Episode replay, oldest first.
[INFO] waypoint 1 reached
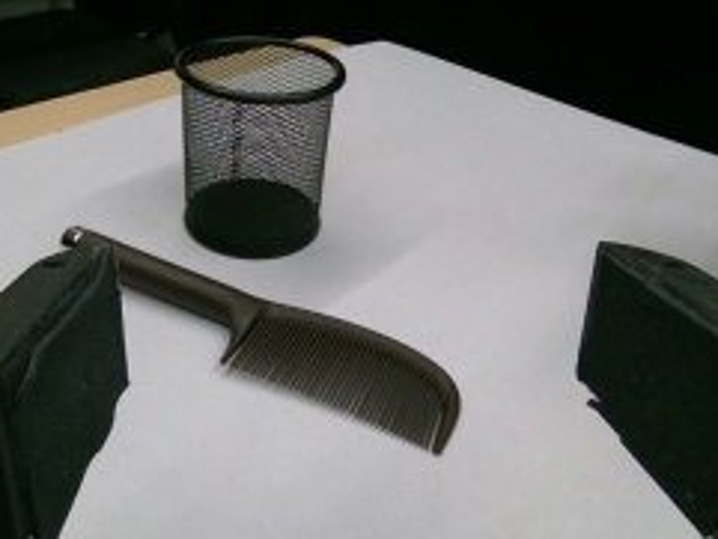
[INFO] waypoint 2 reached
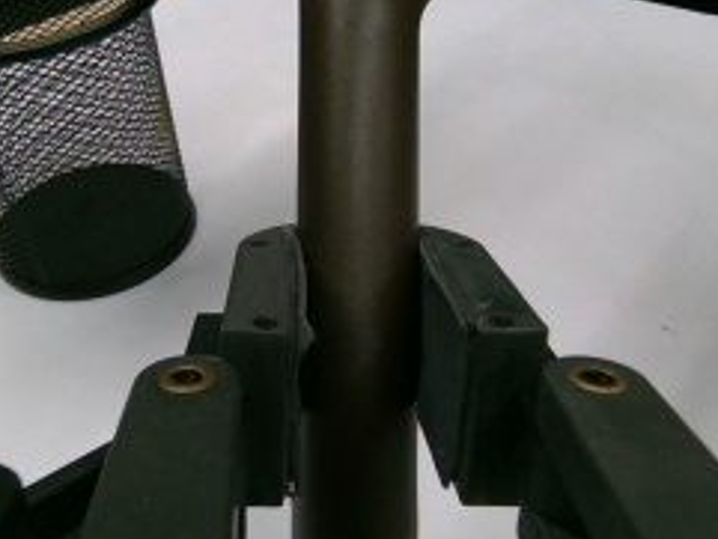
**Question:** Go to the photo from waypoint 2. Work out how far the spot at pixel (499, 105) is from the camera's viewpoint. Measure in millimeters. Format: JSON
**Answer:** {"estimate_mm": 340}

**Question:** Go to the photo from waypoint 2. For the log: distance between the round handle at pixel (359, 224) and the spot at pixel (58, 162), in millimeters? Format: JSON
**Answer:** {"estimate_mm": 147}

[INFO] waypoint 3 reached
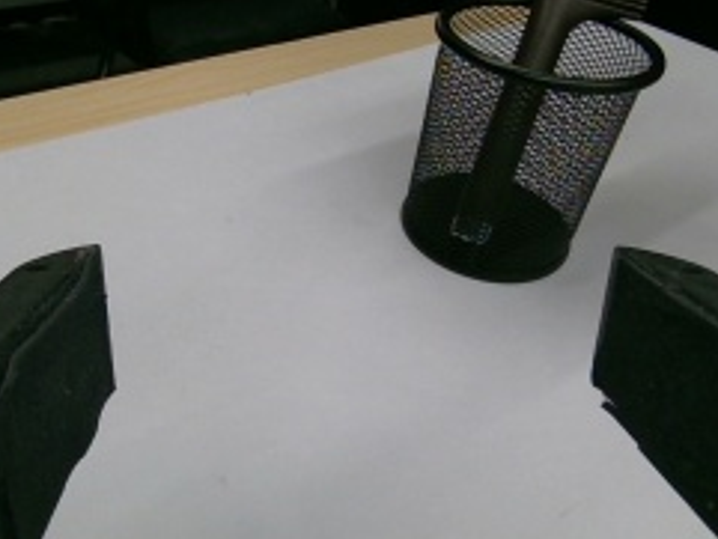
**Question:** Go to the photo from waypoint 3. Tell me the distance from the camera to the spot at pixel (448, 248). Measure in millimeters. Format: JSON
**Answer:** {"estimate_mm": 299}

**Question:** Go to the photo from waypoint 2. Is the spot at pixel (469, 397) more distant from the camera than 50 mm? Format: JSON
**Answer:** {"estimate": true}

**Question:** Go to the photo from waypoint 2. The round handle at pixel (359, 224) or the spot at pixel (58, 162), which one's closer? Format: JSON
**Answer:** {"estimate": "round handle at pixel (359, 224)"}

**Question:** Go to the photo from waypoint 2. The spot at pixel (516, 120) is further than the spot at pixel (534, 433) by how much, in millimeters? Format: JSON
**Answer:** {"estimate_mm": 252}

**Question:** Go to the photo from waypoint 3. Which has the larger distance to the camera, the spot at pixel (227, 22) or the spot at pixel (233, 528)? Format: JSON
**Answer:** {"estimate": "spot at pixel (227, 22)"}

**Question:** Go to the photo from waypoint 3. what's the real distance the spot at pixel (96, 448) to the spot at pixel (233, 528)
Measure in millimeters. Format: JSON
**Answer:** {"estimate_mm": 54}

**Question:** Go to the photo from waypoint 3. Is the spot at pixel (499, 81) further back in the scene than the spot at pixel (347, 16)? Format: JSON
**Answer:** {"estimate": false}

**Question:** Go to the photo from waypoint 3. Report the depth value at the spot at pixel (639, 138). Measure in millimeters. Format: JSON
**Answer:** {"estimate_mm": 428}

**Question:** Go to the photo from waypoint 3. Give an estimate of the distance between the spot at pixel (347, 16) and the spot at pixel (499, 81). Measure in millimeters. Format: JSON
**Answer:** {"estimate_mm": 1100}

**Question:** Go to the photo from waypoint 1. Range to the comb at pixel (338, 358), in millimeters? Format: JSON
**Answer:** {"estimate_mm": 302}

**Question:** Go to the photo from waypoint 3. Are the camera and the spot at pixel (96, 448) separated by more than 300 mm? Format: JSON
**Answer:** {"estimate": false}

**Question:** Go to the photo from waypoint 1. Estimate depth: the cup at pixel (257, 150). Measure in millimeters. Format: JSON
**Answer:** {"estimate_mm": 329}

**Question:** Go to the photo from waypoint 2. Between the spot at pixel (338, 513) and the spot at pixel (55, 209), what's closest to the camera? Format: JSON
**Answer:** {"estimate": "spot at pixel (338, 513)"}

